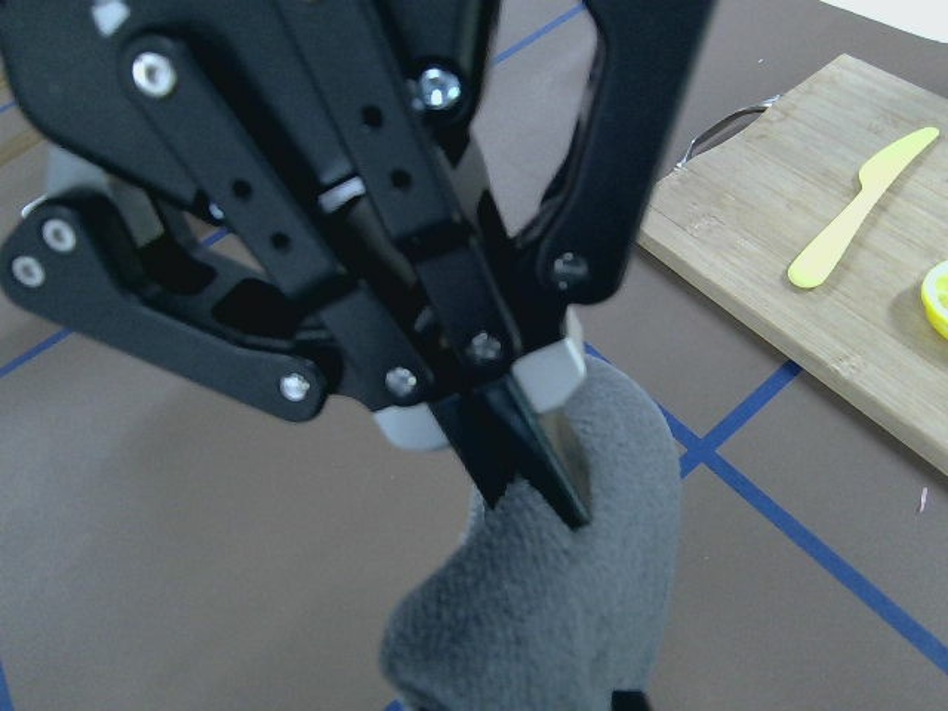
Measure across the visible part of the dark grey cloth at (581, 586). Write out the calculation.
True size ~ 5.7 cm
Edges: (473, 511), (658, 641)
Apparent size = sqrt((658 - 473)**2 + (641 - 511)**2) = 226 px
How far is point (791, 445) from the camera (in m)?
0.38
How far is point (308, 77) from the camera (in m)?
0.10
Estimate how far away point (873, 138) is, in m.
0.48
